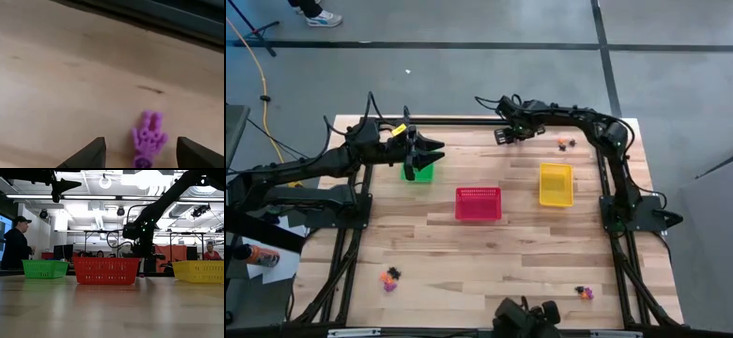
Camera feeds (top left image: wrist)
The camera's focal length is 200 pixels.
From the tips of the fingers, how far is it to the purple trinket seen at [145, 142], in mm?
4mm.
